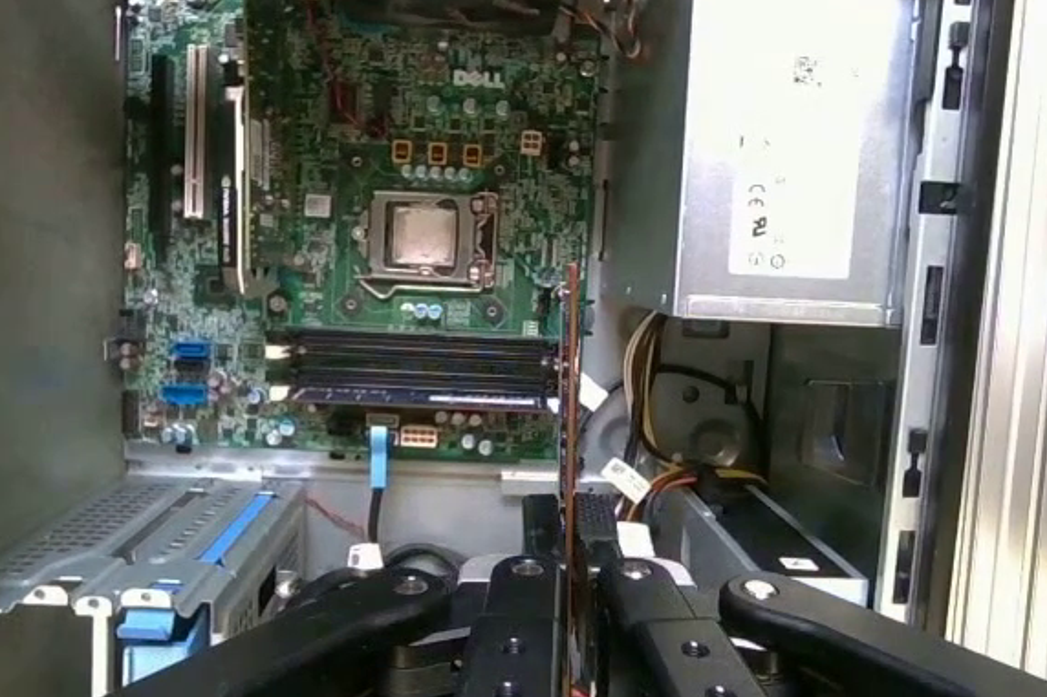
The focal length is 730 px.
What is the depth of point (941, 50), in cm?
23.5
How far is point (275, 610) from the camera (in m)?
0.330
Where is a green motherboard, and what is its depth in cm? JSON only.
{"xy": [416, 161], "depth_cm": 37.9}
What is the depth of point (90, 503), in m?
0.347
